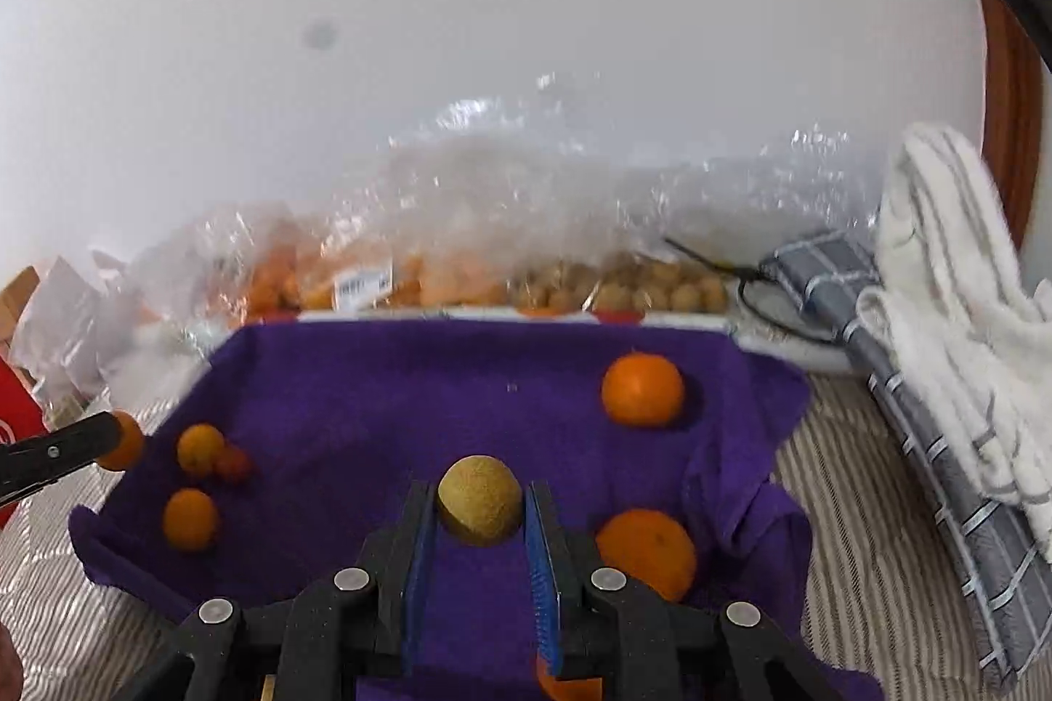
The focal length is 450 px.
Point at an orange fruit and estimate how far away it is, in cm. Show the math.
Position in the image: (642, 392)
Opposite edges: (643, 353), (643, 426)
Apparent size = 426 - 353 = 73 px
Physical size ≈ 3.5 cm
Distance = focal length × physical size / apparent size = 450 × 3.5 / 73 = 21.6 cm
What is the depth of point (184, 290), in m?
0.363
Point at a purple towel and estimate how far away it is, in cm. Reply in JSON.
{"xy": [344, 412], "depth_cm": 26.5}
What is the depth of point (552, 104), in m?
0.264
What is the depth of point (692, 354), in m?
0.223
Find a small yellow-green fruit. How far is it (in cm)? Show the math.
Position in the image: (480, 497)
Opposite edges: (438, 501), (522, 501)
Apparent size = 522 - 438 = 84 px
Physical size ≈ 2.2 cm
Distance = focal length × physical size / apparent size = 450 × 2.2 / 84 = 11.8 cm
